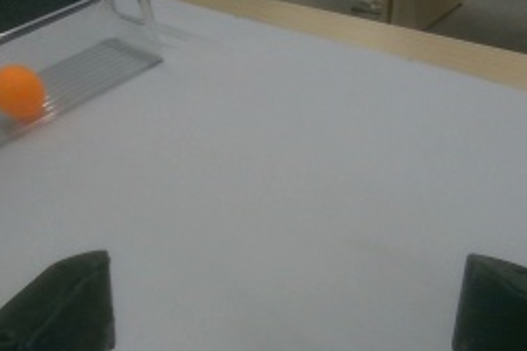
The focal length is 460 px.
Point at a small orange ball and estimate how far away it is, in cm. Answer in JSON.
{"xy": [15, 82], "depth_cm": 34.3}
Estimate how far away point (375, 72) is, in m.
0.366
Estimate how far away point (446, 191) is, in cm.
26.3
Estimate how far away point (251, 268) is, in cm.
24.2
